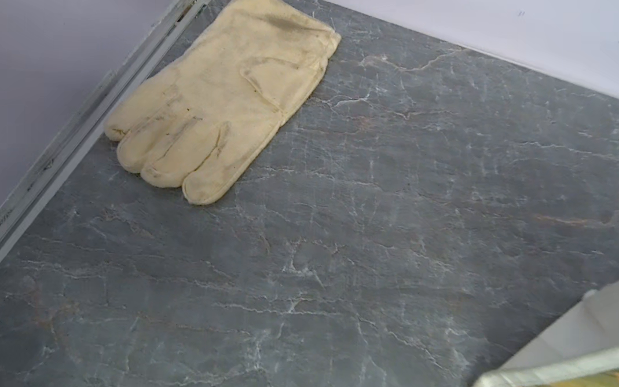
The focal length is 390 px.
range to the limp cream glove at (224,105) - 39 cm
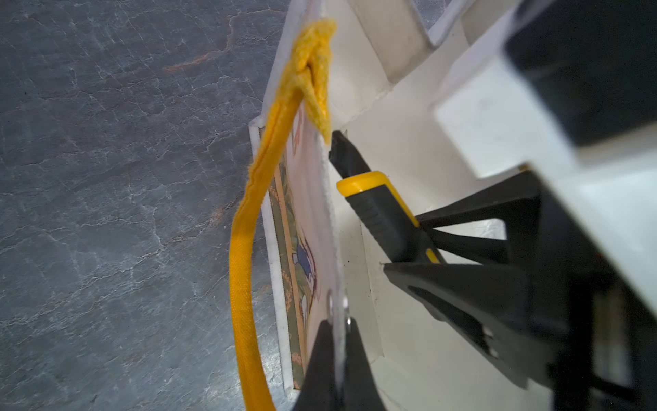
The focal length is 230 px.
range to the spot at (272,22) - 32 cm
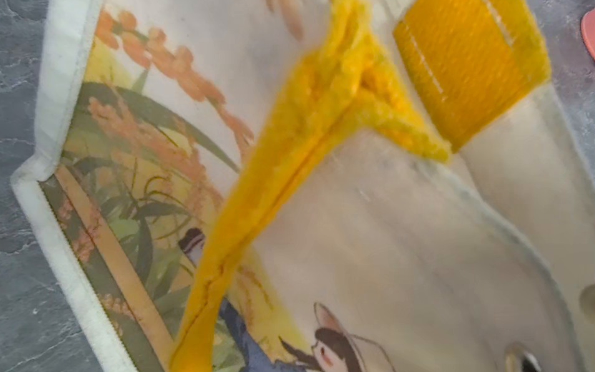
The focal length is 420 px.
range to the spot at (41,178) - 26 cm
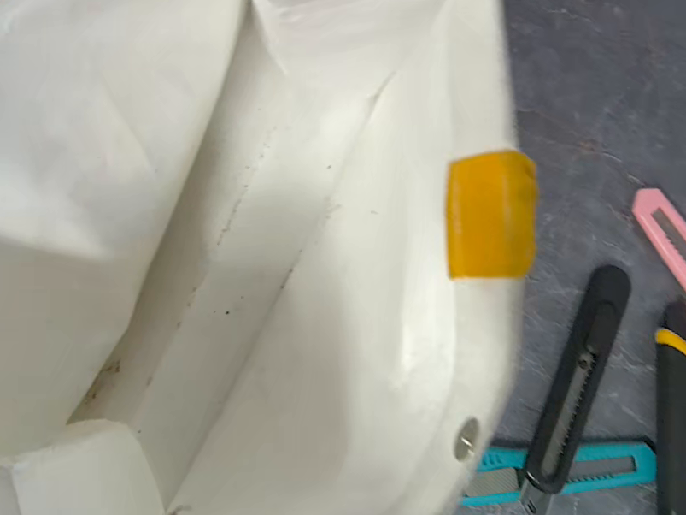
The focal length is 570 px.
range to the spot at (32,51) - 22 cm
